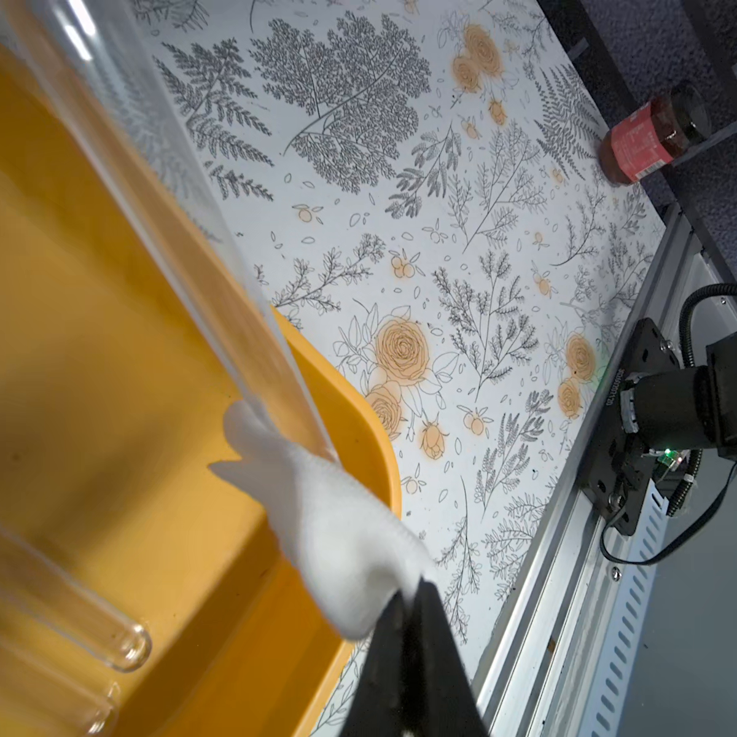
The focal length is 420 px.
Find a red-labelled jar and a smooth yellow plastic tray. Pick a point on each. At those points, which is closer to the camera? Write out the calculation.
Red-labelled jar: pixel (667, 126), depth ≈ 38.4 cm
Smooth yellow plastic tray: pixel (3, 339), depth ≈ 15.5 cm
Comparison: 15.5 < 38.4
Closer to the camera: smooth yellow plastic tray
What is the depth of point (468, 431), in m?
0.273
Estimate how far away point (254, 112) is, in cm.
23.3
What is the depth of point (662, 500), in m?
0.373
